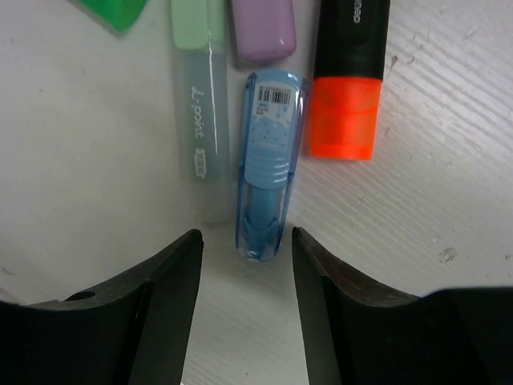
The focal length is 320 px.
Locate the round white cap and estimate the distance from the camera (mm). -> round white cap not visible
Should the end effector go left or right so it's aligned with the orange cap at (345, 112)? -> right
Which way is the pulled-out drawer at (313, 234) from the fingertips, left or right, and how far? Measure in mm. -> not in the image
